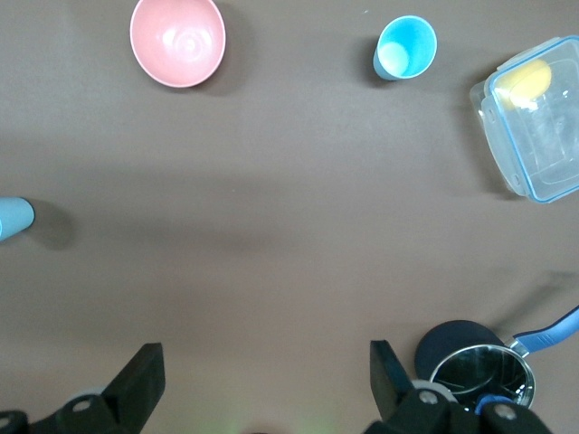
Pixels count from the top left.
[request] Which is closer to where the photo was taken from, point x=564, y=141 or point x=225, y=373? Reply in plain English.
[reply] Point x=564, y=141, it seems.
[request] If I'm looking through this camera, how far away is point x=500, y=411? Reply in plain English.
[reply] Estimated at 9.4 cm.
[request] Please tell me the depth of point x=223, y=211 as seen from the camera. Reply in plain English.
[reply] I'd say 59.5 cm.
